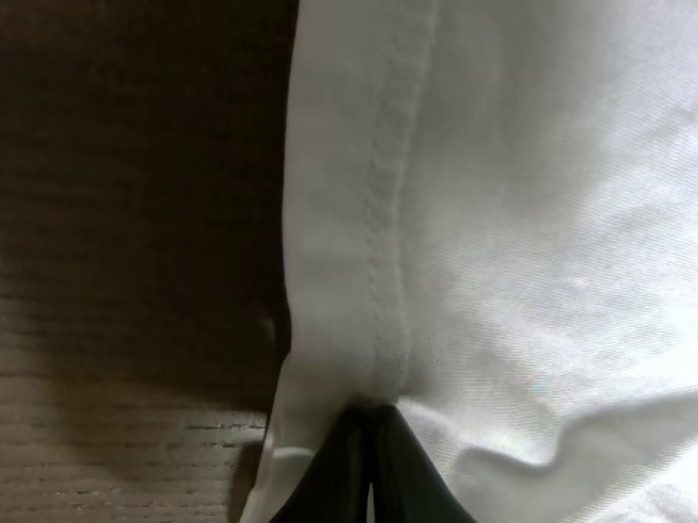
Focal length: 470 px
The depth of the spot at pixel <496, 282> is 88 mm.
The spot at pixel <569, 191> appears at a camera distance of 83 mm.
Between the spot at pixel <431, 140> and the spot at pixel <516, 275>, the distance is 31 mm.
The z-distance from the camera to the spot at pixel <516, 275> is 88 mm.
